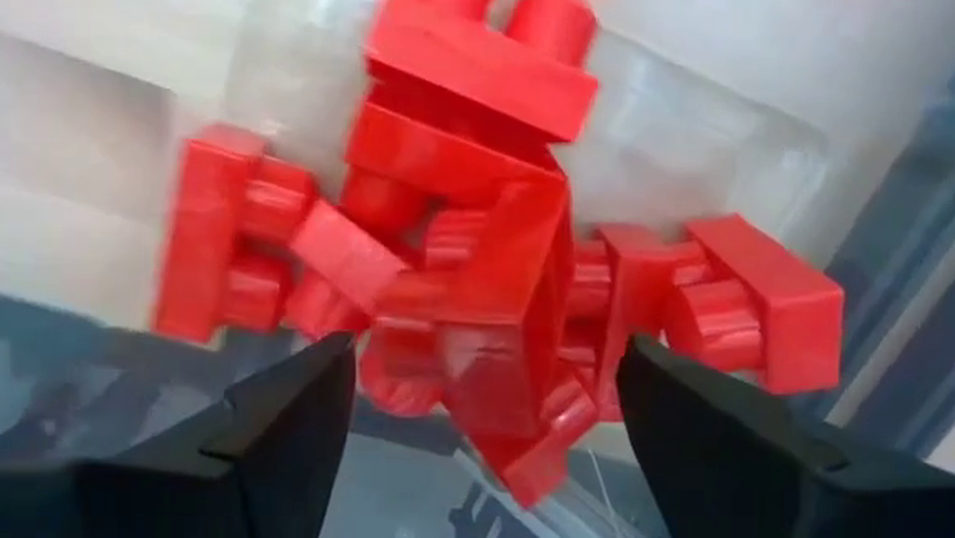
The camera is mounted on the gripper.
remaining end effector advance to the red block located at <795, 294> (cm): 3
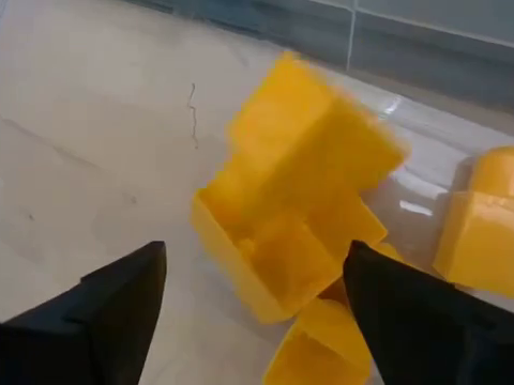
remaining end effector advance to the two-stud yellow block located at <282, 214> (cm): 4
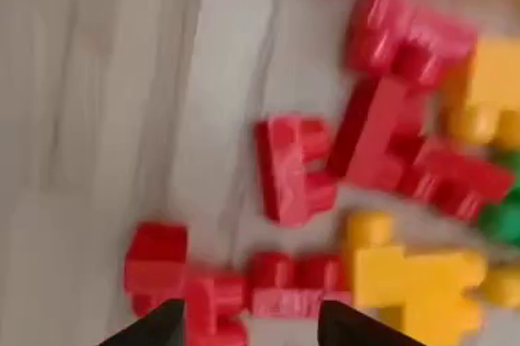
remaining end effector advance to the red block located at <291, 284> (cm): 15
